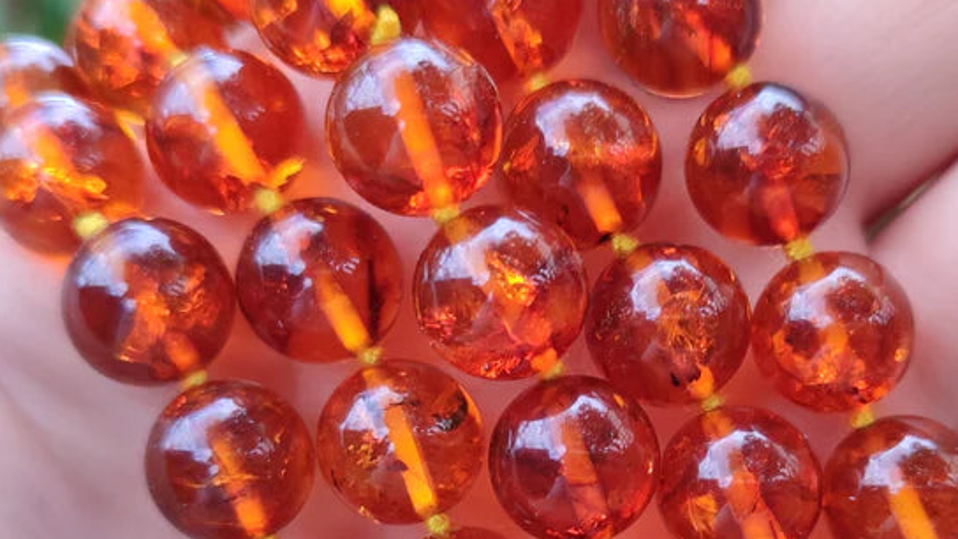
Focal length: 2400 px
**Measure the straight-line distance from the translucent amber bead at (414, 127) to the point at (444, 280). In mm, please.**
10 millimeters.

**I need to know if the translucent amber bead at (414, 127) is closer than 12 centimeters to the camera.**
No.

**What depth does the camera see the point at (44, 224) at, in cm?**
16.0 centimeters.

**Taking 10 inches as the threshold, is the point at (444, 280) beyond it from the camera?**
No.

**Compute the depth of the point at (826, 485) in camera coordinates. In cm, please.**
16.1 centimeters.

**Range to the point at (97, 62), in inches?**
6.6 inches.

